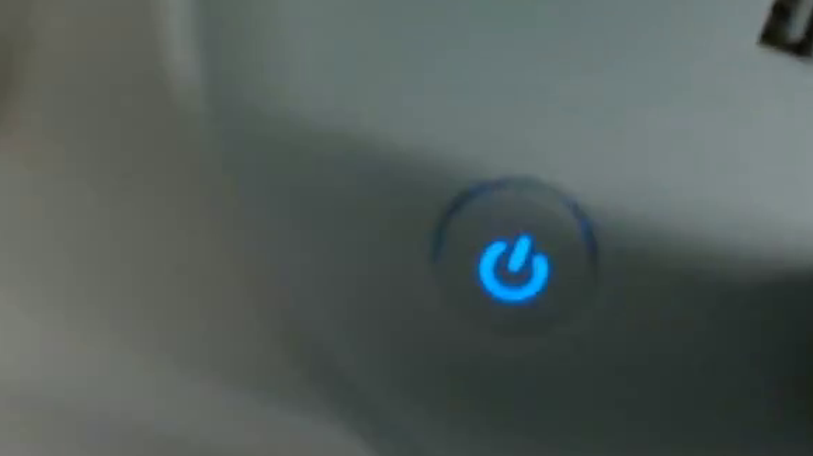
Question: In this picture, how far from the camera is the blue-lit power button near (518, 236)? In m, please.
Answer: Around 0.124 m.

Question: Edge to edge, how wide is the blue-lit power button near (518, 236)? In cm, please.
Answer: Just about 1.6 cm.

